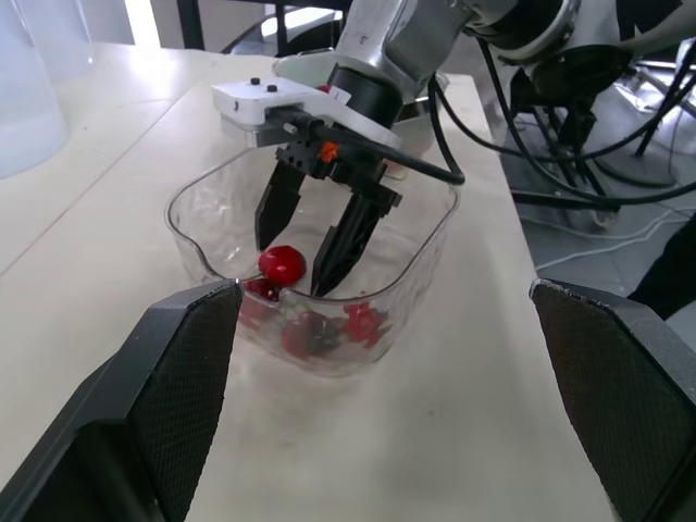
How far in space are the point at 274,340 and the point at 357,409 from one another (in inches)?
2.39

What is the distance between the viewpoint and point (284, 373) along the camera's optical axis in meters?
0.252

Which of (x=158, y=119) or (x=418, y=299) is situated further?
(x=158, y=119)

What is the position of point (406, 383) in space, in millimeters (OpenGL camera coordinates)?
(33, -72, -253)

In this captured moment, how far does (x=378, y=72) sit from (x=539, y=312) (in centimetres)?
19.1

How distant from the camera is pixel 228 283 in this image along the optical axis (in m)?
0.095

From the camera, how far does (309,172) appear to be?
24.9 cm

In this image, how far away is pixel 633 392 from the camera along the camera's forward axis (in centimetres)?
6.6

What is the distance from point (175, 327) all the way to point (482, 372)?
229mm

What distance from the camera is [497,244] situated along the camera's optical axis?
0.361 m

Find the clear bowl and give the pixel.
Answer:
[431, 234]

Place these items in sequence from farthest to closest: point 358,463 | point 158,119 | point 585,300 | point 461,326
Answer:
point 158,119, point 461,326, point 358,463, point 585,300

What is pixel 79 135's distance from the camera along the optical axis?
465 mm

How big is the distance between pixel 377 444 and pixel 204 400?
0.549 ft

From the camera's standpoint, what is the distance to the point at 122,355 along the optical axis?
0.210ft

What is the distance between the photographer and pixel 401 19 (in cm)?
23.5

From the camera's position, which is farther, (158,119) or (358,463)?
(158,119)

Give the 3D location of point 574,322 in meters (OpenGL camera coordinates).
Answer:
(0.044, -0.012, -0.084)
